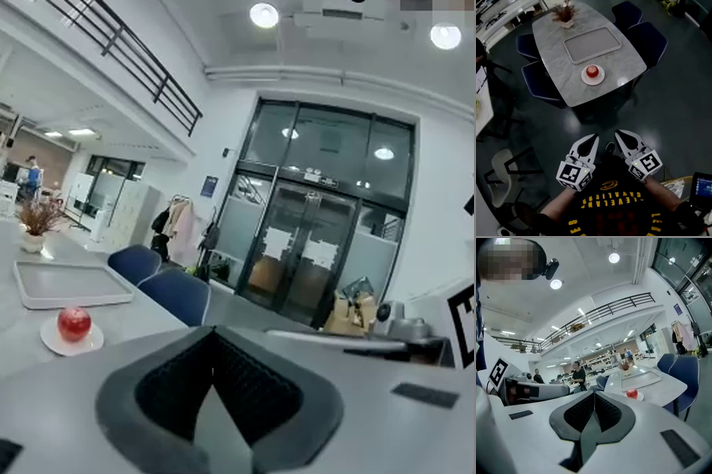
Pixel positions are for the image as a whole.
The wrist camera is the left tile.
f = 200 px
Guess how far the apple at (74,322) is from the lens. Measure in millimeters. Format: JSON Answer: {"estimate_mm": 343}
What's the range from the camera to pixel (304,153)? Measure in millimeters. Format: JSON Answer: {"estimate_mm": 3971}
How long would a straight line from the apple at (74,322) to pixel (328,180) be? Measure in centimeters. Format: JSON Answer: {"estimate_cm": 410.4}
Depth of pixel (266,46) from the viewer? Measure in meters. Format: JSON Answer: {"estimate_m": 3.603}
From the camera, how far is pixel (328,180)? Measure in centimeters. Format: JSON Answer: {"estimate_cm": 365.4}
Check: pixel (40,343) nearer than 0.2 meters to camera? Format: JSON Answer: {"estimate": false}
